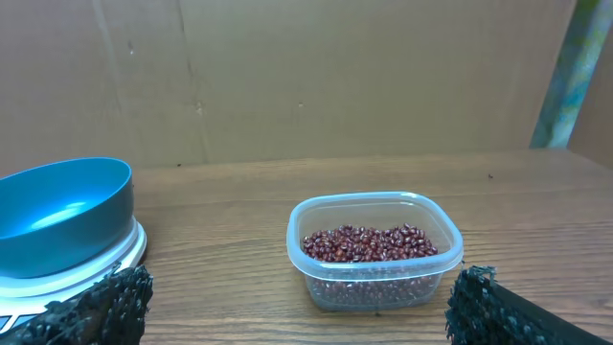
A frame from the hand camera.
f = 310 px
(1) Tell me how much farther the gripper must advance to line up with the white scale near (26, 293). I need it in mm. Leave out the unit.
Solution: 145
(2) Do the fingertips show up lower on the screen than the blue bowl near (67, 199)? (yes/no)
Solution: Yes.
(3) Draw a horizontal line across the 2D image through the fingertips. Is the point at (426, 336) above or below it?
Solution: Below.
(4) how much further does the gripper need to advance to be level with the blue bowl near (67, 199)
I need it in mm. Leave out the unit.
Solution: 272
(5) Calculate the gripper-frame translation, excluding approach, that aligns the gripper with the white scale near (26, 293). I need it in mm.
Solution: 265 left, 156 down
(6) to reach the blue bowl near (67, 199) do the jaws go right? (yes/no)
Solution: No.
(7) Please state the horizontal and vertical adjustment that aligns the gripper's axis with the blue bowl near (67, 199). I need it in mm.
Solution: 307 left, 127 down
